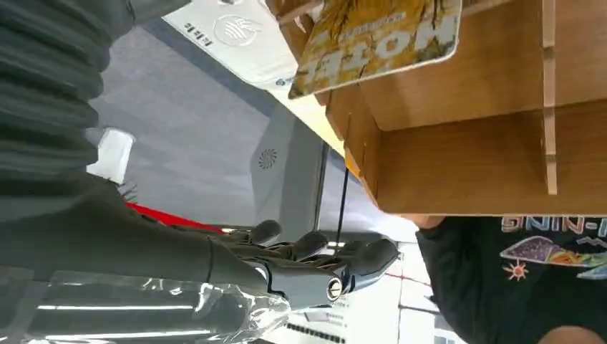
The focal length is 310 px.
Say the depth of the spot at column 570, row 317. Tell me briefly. 0.587 meters or so.
